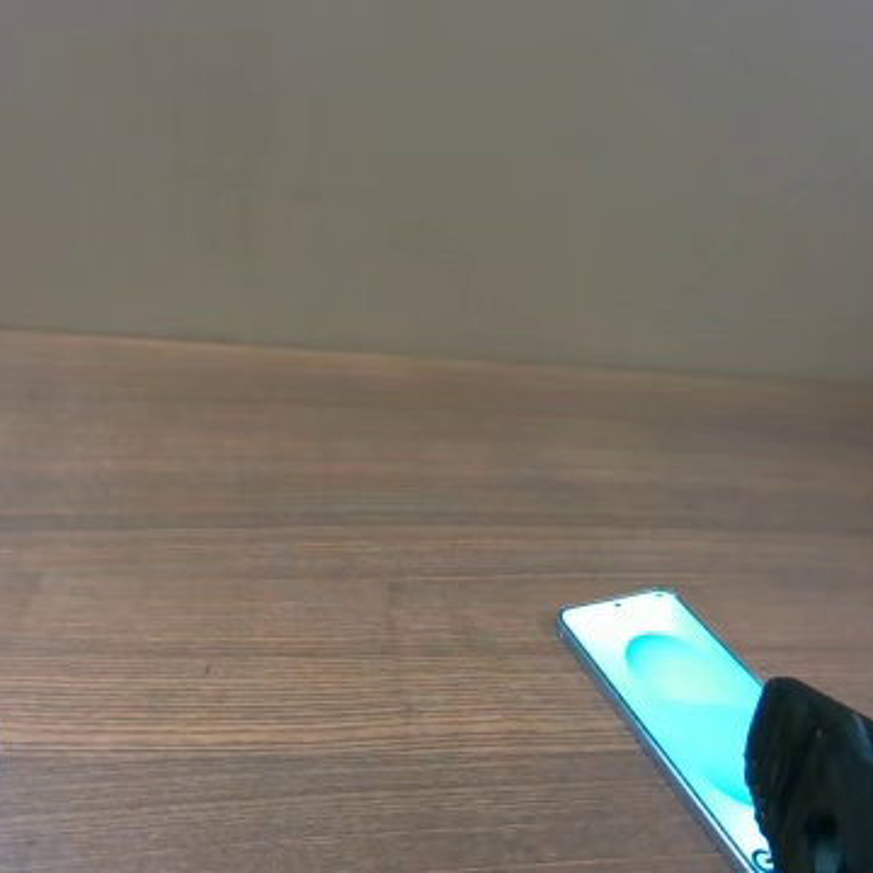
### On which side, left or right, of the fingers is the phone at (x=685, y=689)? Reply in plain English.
With the gripper as reference, the phone at (x=685, y=689) sits to the right.

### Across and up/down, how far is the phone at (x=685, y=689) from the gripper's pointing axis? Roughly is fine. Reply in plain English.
The sideways and vertical offset from the gripper's axis to the phone at (x=685, y=689) is 13 cm right and 18 cm down.

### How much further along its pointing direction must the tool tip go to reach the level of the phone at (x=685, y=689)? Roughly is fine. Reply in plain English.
The forward offset of the phone at (x=685, y=689) from the gripper's fingertips along the tool axis is 19 cm.

